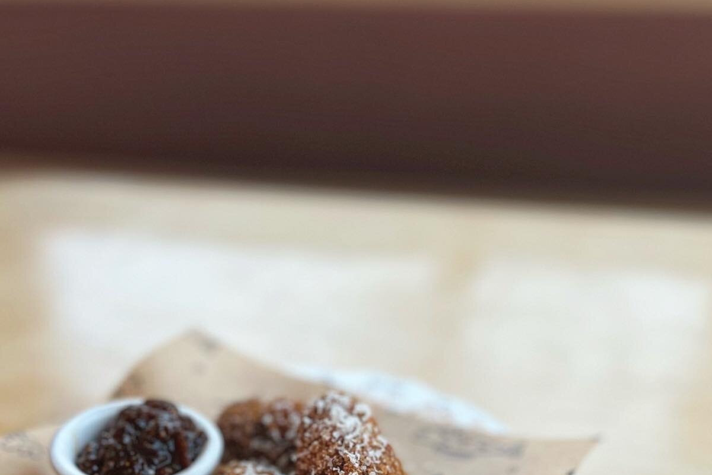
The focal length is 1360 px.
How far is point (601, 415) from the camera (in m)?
0.642
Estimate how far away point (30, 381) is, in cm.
64.9
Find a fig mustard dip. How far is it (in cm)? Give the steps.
Location: (143, 444)
Edge pixels: (76, 464), (198, 428)
Size in the image = sqrt((198 - 76)^2 + (464 - 428)^2) = 127 px
Real size ≈ 4.8 cm
Depth = focal length * real size / size in the image = 1360 * 4.8 / 127 = 51.4 cm
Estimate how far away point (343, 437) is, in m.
0.501
